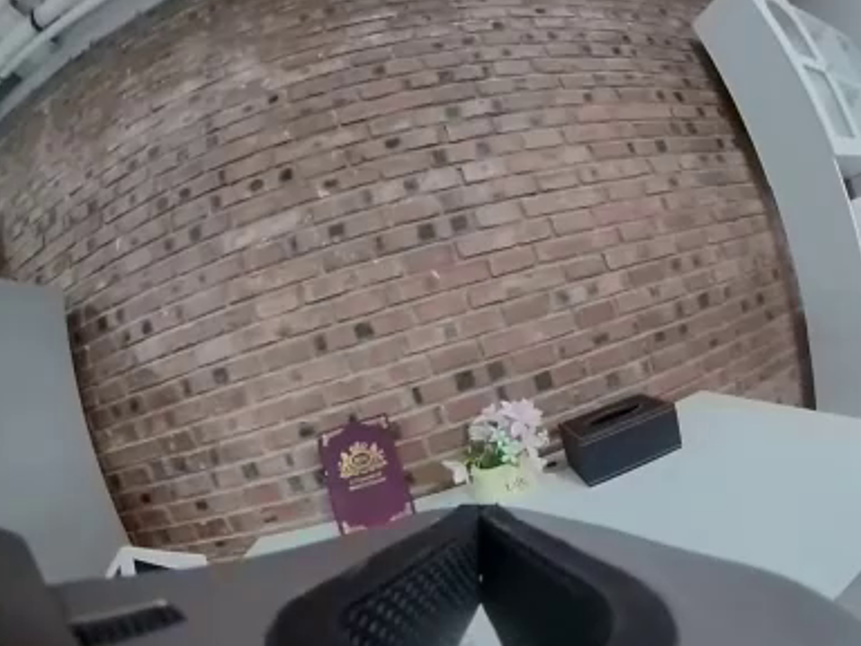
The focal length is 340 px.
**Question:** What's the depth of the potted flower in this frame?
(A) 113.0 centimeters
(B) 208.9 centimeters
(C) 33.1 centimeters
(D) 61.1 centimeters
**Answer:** D

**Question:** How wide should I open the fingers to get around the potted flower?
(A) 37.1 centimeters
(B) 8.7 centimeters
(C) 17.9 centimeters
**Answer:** C

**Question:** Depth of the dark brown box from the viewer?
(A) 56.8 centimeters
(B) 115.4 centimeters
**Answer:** A

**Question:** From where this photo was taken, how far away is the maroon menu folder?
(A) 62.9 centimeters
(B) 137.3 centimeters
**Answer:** A

